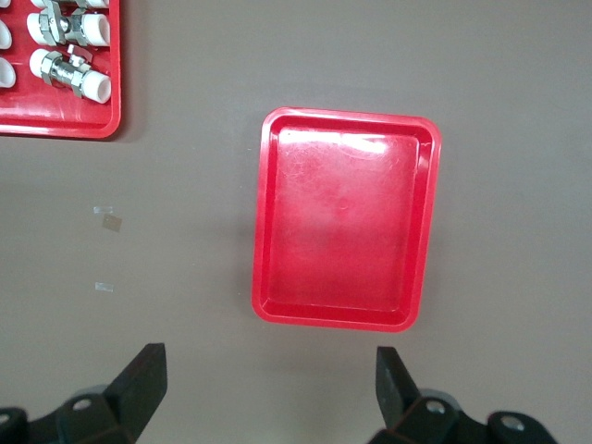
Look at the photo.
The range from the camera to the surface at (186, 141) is 55.7 cm.
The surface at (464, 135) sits 54.3 cm from the camera.
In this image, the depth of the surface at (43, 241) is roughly 58.9 cm.
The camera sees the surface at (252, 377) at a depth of 61.7 cm.
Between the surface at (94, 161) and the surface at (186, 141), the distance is 15.2 cm.
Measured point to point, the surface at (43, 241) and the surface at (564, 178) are 84.2 cm apart.
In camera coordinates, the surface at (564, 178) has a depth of 54.9 cm.
